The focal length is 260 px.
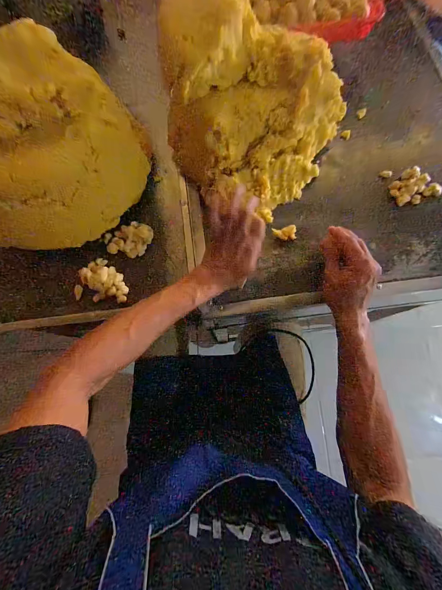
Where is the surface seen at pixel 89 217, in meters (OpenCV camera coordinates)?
(-0.240, -0.140, 0.471)

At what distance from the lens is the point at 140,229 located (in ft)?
1.601

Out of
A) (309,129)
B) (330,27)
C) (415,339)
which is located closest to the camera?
(309,129)

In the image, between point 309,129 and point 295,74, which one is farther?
point 309,129

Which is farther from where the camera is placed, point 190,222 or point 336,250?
point 190,222

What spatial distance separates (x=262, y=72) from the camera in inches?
16.12

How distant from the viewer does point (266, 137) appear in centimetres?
45.0

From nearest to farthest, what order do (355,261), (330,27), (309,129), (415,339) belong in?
(355,261), (309,129), (330,27), (415,339)

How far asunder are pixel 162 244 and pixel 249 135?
0.807 ft

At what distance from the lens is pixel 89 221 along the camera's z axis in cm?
47.2

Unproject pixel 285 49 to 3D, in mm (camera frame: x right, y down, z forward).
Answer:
(98, -373, 395)

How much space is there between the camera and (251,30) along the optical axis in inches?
15.27

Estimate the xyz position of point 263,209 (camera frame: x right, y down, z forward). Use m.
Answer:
(0.079, -0.159, 0.481)

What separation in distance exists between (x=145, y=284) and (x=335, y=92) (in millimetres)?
464

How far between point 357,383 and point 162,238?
0.411 metres

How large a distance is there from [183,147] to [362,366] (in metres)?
0.509

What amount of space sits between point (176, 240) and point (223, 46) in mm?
292

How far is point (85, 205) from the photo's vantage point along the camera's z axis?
1.505 feet

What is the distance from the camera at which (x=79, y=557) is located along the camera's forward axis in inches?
10.16

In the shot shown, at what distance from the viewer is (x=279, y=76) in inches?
16.08

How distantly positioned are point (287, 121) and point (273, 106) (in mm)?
33

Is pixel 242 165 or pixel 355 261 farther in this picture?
pixel 242 165

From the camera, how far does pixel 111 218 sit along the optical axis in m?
0.501
